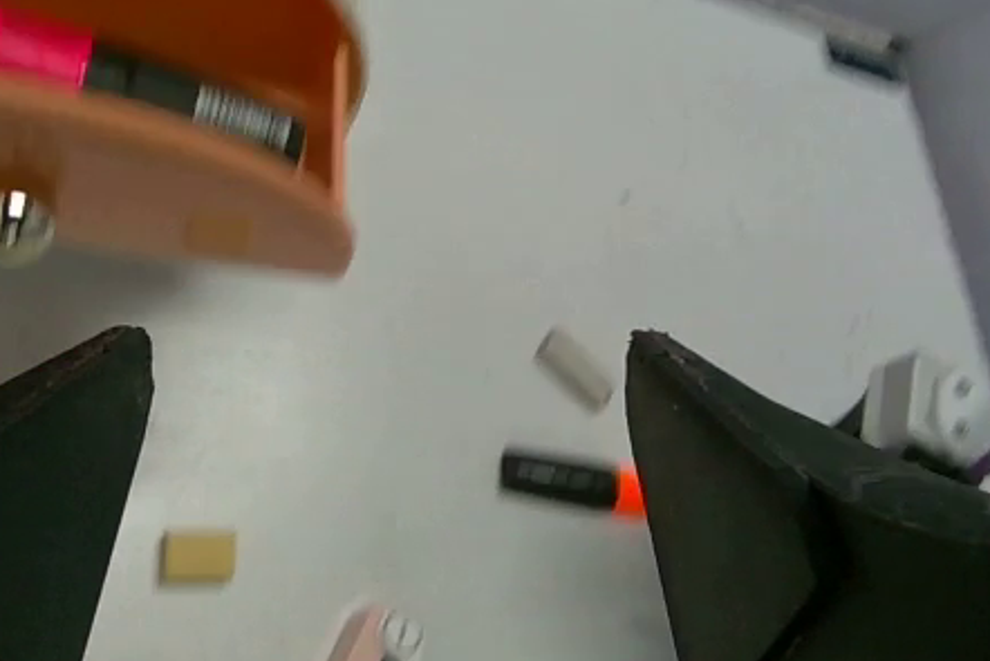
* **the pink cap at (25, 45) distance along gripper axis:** 13.2 cm
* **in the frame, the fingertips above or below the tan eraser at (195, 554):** above
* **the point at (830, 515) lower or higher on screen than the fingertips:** lower
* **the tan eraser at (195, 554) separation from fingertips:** 30.1 cm
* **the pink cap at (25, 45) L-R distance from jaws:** left 11.3 cm
